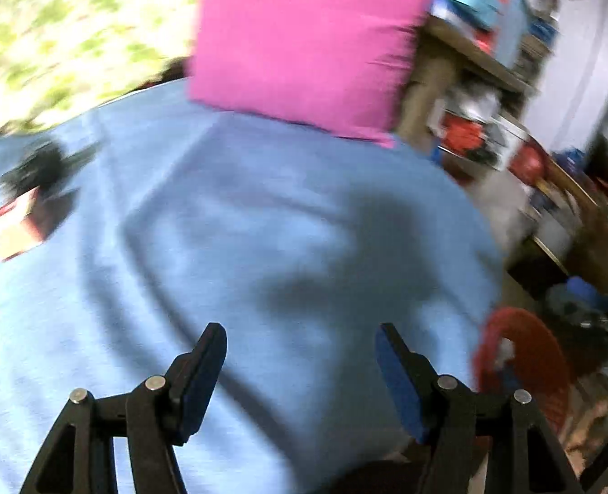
<question>Distance of the light blue sheet located at <218, 236> from camera < 400 mm?</question>
<answer>Yes.</answer>
<question>Which one is more in the foreground, the pink pillow located at <313, 32> or point <286, 441>? Tell me briefly.</question>
<answer>Point <286, 441>, it seems.</answer>
<question>distance camera point <289, 230>
A rough figure will do. Tell me briefly.</question>
<answer>Approximately 255 mm.</answer>
